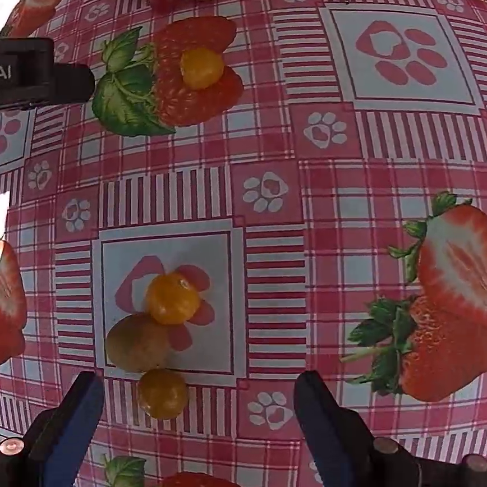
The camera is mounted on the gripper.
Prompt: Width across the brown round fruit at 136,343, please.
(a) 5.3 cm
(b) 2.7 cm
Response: (b) 2.7 cm

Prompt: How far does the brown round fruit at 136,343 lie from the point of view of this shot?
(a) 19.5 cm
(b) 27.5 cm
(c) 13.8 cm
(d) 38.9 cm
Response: (c) 13.8 cm

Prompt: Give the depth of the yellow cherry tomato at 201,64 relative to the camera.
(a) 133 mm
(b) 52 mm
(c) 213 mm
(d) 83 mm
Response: (a) 133 mm

